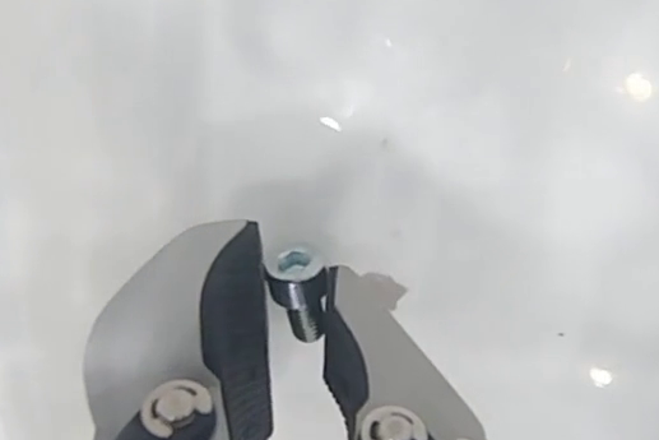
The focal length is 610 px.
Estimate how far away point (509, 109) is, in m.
0.122
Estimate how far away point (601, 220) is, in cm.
14.0
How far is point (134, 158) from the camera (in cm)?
11.5
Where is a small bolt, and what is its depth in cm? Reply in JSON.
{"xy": [296, 295], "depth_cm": 12.7}
